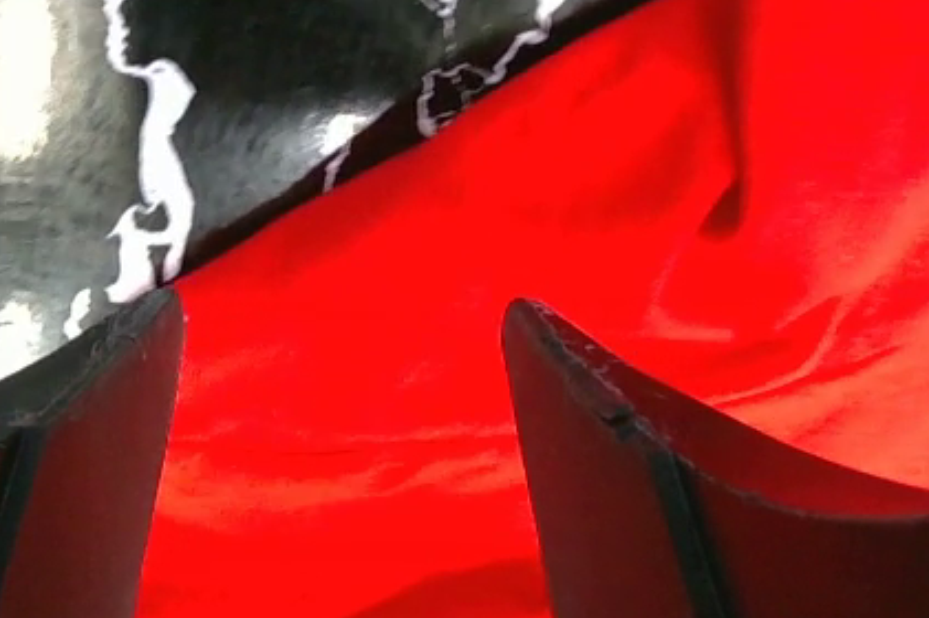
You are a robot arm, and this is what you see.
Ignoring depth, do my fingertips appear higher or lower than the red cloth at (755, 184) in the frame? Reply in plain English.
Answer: The fingertips are lower in the frame.
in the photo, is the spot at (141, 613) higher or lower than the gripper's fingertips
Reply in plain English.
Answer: The spot at (141, 613) is lower in the photo.
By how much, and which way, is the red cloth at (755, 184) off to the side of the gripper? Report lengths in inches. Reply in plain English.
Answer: 2.8 inches to the right or so.
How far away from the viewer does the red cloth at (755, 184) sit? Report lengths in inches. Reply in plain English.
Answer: About 5.8 inches from the camera.
